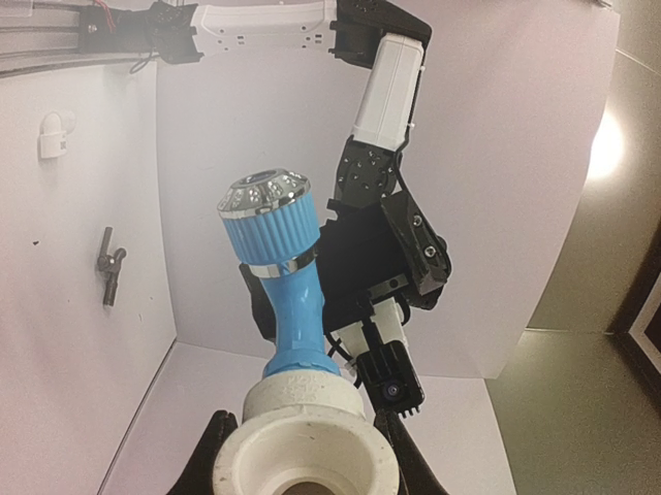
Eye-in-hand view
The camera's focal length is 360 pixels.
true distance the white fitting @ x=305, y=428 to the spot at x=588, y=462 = 130.7 centimetres
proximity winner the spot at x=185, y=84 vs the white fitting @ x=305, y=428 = the white fitting @ x=305, y=428
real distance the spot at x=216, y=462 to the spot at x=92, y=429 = 65.6 centimetres
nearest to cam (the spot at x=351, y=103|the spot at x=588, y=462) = the spot at x=351, y=103
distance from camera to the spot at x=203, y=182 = 72.6 centimetres
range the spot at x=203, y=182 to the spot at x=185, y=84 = 21.3 centimetres
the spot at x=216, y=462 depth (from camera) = 6.5 centimetres
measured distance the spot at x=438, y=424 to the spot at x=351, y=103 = 80.4 centimetres
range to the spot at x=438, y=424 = 82.7 centimetres
